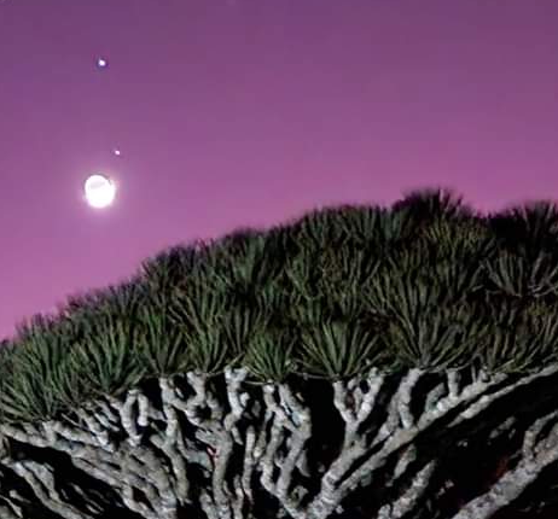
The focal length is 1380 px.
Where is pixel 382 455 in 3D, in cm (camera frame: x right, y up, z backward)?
(65, -124, -866)

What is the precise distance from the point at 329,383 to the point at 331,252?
33.0 inches

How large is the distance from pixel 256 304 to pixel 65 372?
1216mm

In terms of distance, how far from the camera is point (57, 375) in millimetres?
8310

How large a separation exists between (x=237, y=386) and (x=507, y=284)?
1822mm

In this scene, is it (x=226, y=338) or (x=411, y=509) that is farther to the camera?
(x=411, y=509)

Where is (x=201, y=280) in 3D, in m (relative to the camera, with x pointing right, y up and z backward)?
(-0.48, -0.13, -8.62)

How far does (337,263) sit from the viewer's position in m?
8.53

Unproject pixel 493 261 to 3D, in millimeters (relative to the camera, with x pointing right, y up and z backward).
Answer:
(1359, -12, -8757)

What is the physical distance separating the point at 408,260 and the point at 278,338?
1093 mm

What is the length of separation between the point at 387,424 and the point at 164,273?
1769 mm

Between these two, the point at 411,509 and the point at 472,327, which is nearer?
the point at 472,327

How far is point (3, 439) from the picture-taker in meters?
8.93

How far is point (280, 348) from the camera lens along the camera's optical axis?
25.9 feet

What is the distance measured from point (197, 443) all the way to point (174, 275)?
3.68 feet

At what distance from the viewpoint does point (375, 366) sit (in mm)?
8102

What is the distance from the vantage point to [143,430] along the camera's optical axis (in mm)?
8663

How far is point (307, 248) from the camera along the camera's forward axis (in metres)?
8.88

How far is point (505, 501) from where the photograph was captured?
9554mm

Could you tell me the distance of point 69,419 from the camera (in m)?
8.63
